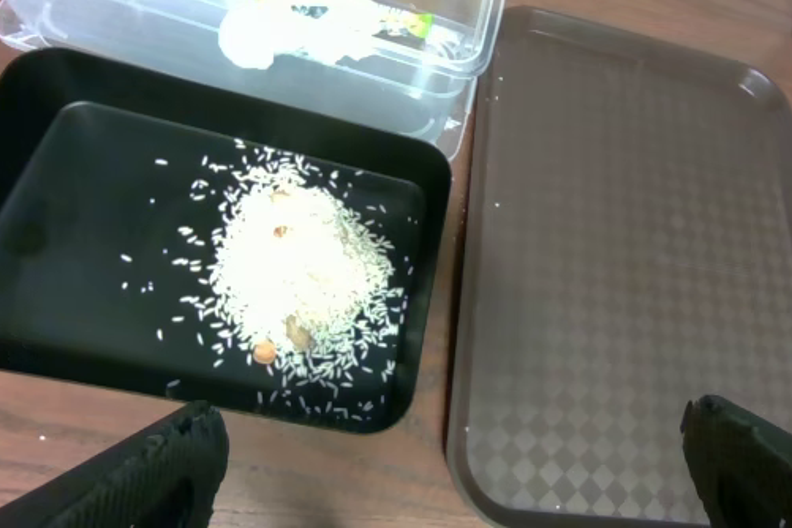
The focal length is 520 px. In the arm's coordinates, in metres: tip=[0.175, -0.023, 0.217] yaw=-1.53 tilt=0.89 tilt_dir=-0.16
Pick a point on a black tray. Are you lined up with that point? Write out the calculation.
Black tray: pixel (62, 198)
Going straight down, the gripper lands at: (354, 452)
Gap right in the picture ≈ -0.190 m
Gap up in the picture ≈ 0.143 m
Picture right, in the arm's axes = (cos(yaw), sin(yaw)) = (cos(-1.53), sin(-1.53)) = (0.041, -0.999)
Picture up, in the arm's axes = (-sin(yaw), cos(yaw)) = (0.999, 0.041)
Move = gap right × picture right + gap up × picture up = -0.190 × (0.041, -0.999) + 0.143 × (0.999, 0.041) = (0.135, 0.196) m
Goal = tip + move = (0.175, -0.023) + (0.135, 0.196) = (0.310, 0.173) m
Distance to move = √(0.135² + 0.196²) = 0.238 m
Lined up (within 0.02 m)? 0.238 ≥ 0.02, so no
